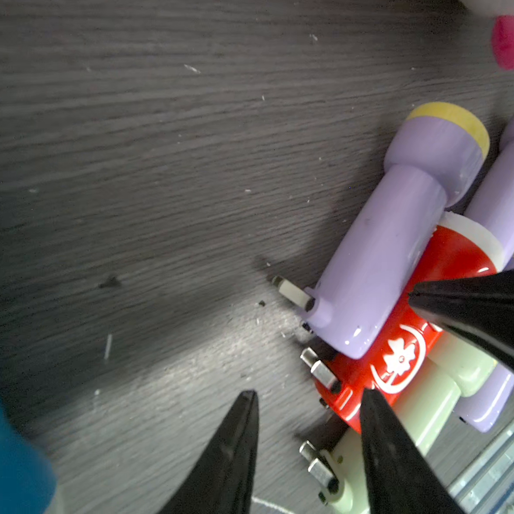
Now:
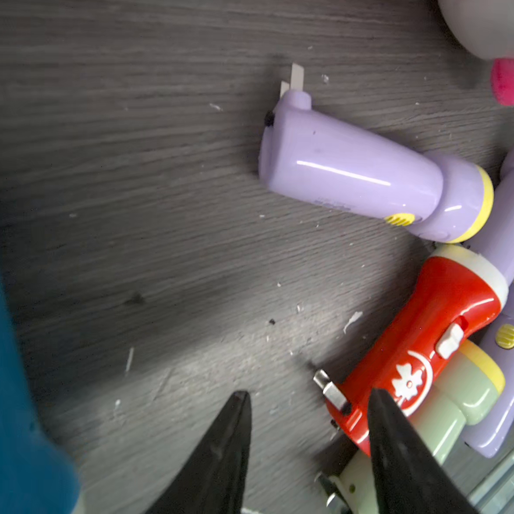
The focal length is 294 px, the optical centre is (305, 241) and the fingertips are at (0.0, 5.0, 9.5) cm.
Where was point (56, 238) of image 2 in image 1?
[15, 217]
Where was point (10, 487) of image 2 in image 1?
out of view
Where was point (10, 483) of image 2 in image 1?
out of view
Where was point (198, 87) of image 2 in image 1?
[171, 46]
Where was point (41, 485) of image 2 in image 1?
[9, 485]
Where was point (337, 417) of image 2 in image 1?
[326, 396]
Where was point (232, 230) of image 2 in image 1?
[215, 207]
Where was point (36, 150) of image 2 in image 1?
out of view
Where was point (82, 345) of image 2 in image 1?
[53, 333]
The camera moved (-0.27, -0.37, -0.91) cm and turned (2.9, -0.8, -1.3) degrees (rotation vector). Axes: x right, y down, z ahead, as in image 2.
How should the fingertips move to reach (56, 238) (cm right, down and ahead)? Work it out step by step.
In image 1: (15, 217)
Lens distortion: small
With the camera's turn undone = (15, 217) rotated by (-2.9, 0.8, 1.3) degrees = (24, 226)
Shift in x = 24 - 56 = -32 px
Pixels from centre = 24 - 305 = -281 px
Depth = (focal length · move right - pixels from centre · move ahead) / shift = (294 · (-0.27) - (-281) · (-0.91)) / (-32) = (-79.38 - 255.71) / (-32) = -335.09 / (-32) = 10.5 cm
Right of the camera = (x - centre x) · depth / focal length = (56 - 305) · 10.5 / 294 = -8.9 cm
Down from the camera = (y - centre y) · depth / focal length = (238 - 241) · 10.5 / 294 = -0.1 cm
From the fingertips = (right, down, depth) - fingertips = (-8.9, -0.1, 10.5) - (0.0, 5.0, 9.5) = (-8.9, -5.1, 1.0) cm
Would the fingertips close on that exact spot? no
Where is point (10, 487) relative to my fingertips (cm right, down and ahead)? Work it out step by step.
In image 1: out of view, so can't triangulate
Depth by eye ≈ 8.0 cm
Right of the camera ≈ -8.0 cm
Down from the camera ≈ 6.3 cm
From the fingertips = (right, down, depth) - fingertips = (-8.0, 6.3, 8.0) - (0.0, 5.0, 9.5) = (-8.0, 1.3, -1.5) cm
Would the fingertips close on that exact spot? no
